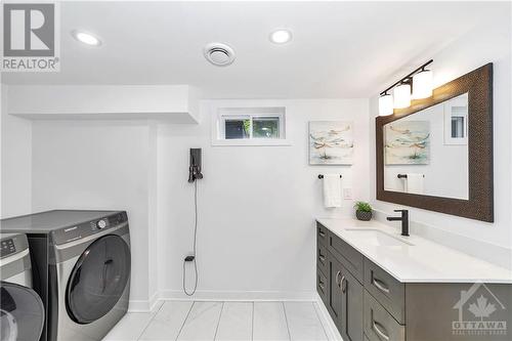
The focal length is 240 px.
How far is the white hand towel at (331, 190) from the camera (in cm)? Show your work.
Edge pixels: (331, 173), (333, 207)
Actual size ≈ 36.2 cm
Apparent size = √((333 − 331)² + (207 − 173)²) = 34 px
Distance = focal length × actual size / apparent size = 240 × 36.2 / 34 = 255.5 cm
